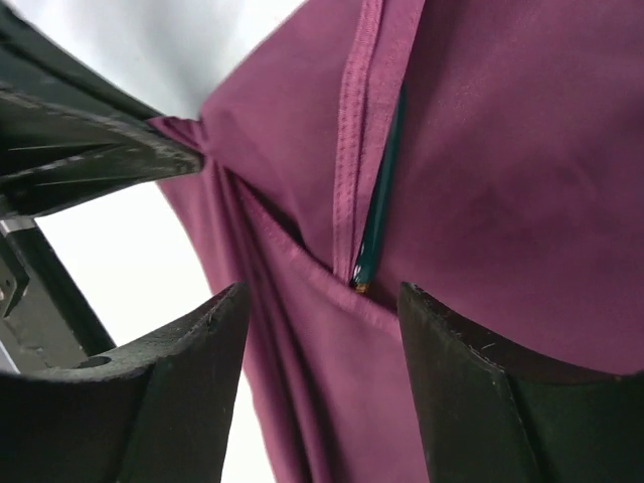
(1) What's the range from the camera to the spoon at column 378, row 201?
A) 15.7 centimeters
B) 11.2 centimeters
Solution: A
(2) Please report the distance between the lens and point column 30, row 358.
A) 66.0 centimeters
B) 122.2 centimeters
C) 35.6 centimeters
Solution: C
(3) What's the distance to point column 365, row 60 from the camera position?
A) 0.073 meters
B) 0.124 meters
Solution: B
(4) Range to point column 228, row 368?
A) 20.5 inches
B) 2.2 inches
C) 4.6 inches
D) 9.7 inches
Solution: C
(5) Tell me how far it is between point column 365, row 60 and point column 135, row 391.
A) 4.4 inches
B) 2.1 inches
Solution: A
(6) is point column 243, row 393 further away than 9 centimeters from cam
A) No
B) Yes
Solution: B
